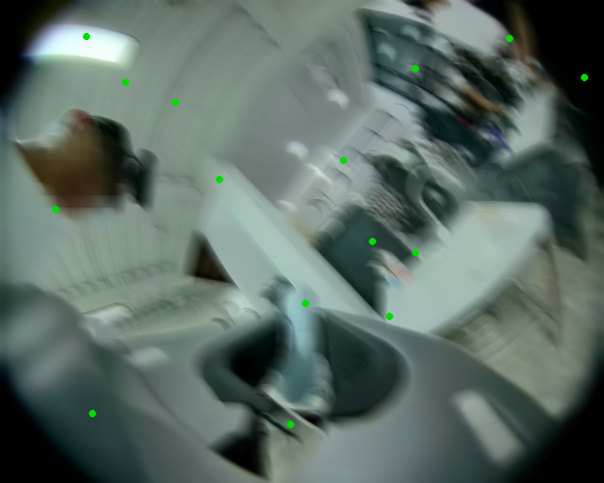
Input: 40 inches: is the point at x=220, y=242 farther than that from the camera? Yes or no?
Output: Yes
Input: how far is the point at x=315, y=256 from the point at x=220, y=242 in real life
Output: Approximately 50.3 inches
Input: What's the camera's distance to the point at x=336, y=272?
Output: Approximately 43.4 inches
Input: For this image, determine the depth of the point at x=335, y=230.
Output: Approximately 41.1 inches
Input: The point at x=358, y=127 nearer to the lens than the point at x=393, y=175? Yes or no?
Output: No
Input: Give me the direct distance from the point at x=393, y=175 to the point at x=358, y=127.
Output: Approximately 251.2 inches
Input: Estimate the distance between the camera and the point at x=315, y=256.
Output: Approximately 40.7 inches
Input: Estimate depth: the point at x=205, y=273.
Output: Approximately 101.7 inches
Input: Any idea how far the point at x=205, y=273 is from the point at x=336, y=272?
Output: Approximately 108.1 inches
